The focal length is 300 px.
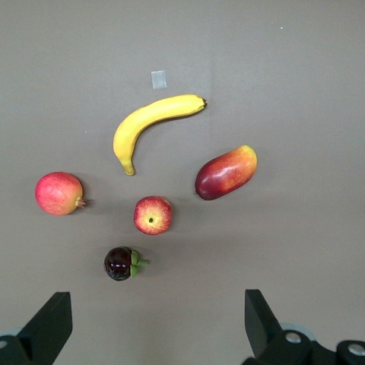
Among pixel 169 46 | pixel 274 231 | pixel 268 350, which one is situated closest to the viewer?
pixel 268 350

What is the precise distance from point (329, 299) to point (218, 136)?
39.3 centimetres

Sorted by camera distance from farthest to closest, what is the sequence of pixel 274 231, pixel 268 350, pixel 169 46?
pixel 274 231 → pixel 169 46 → pixel 268 350

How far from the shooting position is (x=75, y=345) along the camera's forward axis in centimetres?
61.1

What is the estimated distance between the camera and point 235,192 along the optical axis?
554 mm

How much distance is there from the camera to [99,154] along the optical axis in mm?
547

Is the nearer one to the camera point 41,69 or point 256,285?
point 41,69

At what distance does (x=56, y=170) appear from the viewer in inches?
21.76

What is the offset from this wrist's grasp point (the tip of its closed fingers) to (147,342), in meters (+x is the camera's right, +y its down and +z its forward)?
(-0.061, 0.270, 0.444)

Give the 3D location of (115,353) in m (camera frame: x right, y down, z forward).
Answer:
(-0.142, 0.361, 0.612)

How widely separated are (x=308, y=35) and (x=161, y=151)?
326 mm

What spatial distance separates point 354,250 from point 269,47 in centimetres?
41.3

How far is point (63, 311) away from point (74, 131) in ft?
1.490

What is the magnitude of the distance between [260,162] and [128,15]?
348 mm

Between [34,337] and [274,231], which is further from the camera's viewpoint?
[274,231]

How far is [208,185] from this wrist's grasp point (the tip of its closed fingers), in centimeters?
34.7

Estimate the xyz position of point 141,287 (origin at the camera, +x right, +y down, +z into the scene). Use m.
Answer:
(-0.082, 0.210, 0.587)

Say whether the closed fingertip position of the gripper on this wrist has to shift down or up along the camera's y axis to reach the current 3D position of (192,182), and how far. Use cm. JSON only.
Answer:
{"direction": "up", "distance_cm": 6.3}

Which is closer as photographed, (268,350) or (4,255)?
(268,350)

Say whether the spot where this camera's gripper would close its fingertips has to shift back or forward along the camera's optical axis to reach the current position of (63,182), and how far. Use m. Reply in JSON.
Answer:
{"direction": "forward", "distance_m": 0.337}

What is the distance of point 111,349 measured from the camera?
0.611 meters

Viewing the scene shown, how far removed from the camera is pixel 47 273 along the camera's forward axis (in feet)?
1.923

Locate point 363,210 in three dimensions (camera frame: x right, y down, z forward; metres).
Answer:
(0.341, 0.052, 0.556)

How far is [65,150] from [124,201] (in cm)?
14.6

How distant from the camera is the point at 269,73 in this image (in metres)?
0.521

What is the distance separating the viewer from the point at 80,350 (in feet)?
2.011

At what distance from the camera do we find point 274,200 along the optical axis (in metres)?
0.555
